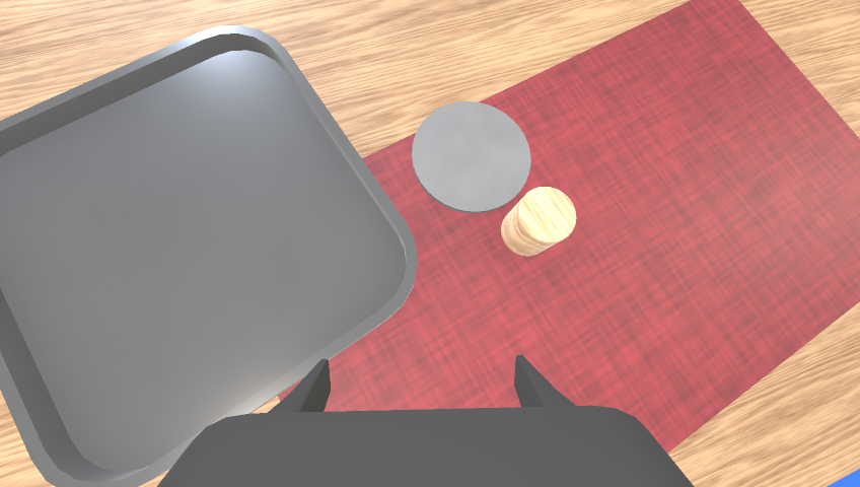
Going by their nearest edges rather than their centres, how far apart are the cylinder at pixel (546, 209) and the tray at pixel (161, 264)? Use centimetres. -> 6.1
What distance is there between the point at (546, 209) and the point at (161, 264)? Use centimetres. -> 23.8
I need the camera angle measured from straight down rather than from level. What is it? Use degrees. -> 14
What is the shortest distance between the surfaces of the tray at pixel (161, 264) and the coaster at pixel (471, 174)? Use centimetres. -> 2.7
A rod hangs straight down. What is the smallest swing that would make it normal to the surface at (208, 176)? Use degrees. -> 0
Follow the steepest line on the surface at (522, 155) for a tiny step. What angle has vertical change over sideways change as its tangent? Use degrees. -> 0
